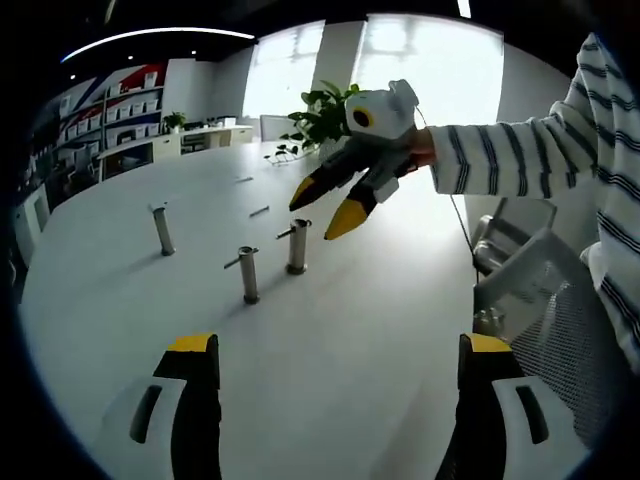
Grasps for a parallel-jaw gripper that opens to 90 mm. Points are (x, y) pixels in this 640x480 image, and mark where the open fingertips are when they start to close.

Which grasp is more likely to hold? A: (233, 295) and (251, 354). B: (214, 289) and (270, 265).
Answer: B

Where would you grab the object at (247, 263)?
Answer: [[222, 272], [274, 279]]

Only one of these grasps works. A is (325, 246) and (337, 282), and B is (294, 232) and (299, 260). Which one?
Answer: B

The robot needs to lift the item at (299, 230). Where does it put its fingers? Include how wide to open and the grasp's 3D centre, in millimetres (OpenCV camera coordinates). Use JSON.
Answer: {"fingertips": [[276, 259], [313, 234]], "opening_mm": 70, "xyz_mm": [-44, 2, 245]}

